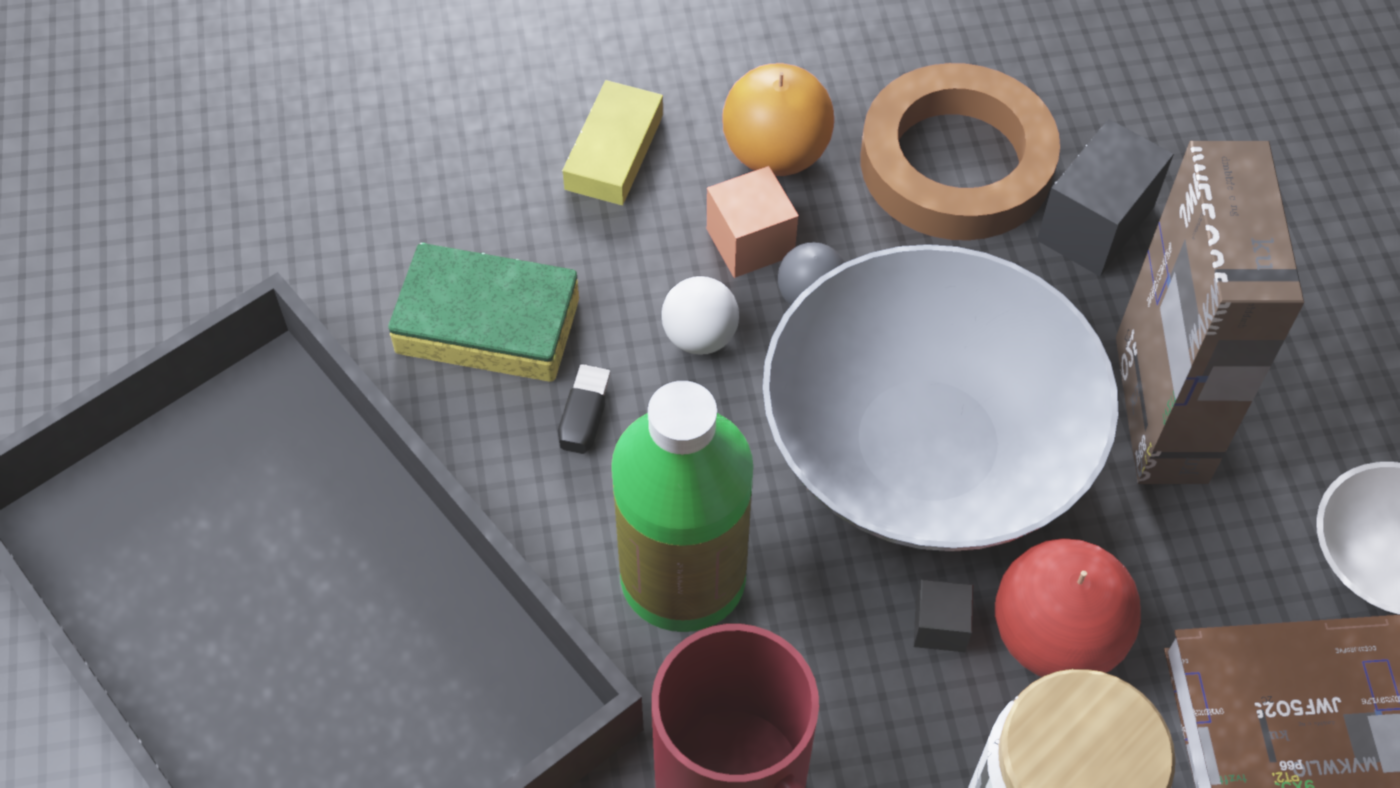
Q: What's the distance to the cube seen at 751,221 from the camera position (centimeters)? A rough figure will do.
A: The cube seen at 751,221 sits about 99 cm away.
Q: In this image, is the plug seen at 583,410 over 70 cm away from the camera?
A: Yes.
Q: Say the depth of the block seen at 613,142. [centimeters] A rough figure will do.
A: Its depth is about 105 cm.
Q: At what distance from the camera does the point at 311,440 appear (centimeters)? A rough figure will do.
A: About 96 cm from the camera.
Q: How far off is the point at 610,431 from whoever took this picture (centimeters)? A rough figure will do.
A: 96 cm, roughly.
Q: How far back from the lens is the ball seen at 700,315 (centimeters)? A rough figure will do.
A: About 96 cm from the camera.
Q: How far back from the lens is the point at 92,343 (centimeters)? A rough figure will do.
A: 99 cm or so.
